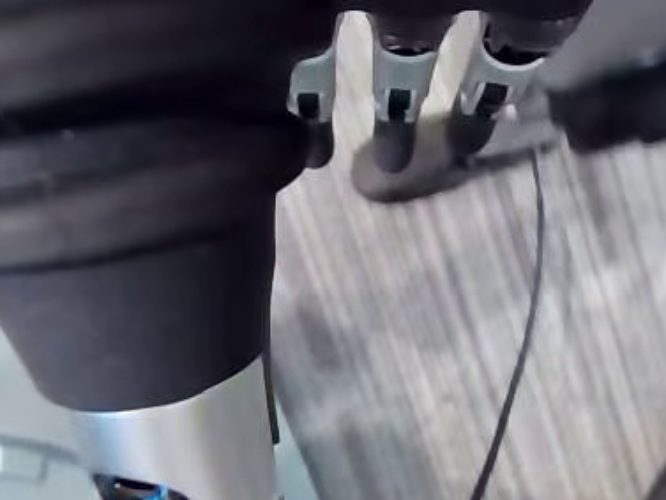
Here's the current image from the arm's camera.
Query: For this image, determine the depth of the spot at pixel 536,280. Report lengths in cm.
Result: approximately 46.7 cm
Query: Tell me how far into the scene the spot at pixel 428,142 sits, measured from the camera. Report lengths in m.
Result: approximately 0.460 m
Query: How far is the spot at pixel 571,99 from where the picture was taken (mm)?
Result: approximately 166 mm
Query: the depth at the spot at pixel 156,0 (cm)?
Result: approximately 4.2 cm
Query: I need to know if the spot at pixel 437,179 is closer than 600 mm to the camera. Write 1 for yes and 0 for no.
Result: 1
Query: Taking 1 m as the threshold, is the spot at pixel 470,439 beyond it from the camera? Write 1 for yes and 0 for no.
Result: 0
